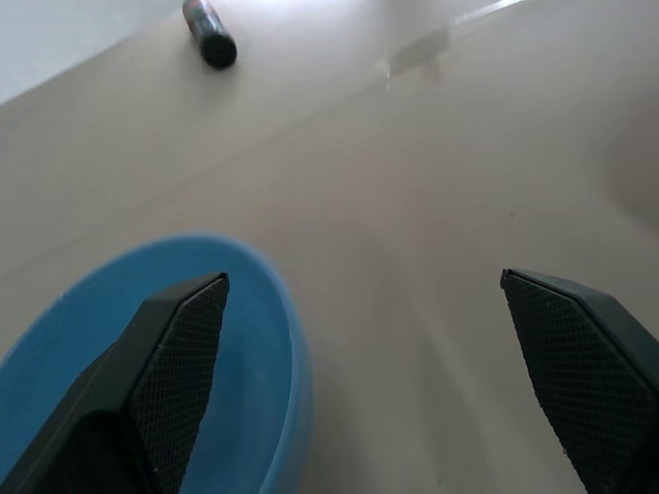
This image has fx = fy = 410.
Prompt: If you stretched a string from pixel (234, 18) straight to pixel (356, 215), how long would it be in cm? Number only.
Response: 36.9

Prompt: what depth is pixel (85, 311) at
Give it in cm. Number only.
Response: 18.5

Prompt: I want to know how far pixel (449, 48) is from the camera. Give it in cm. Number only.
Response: 27.5

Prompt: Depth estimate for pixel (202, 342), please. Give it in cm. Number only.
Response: 8.2

